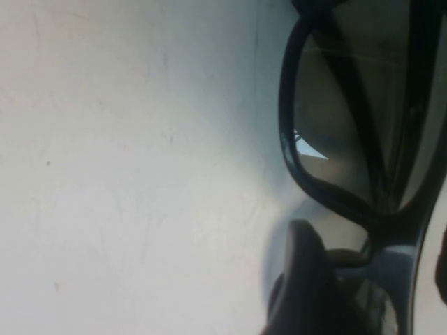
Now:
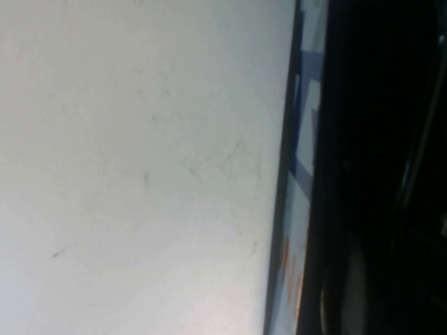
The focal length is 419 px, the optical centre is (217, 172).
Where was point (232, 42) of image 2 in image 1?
out of view
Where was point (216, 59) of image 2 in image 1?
out of view
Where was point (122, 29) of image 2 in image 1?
out of view
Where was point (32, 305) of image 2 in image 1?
out of view
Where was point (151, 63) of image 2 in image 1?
out of view
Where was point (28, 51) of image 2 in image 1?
out of view
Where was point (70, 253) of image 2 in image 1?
out of view
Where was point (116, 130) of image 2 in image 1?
out of view
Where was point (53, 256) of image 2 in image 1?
out of view
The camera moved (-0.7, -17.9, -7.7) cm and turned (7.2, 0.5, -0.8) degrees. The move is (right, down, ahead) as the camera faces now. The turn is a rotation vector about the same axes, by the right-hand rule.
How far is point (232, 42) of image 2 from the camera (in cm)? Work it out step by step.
Match in image 1: out of view, so can't triangulate
Estimated depth ~ 13.8 cm
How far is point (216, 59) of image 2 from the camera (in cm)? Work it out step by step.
Match in image 1: out of view, so can't triangulate
Estimated depth ~ 13.9 cm
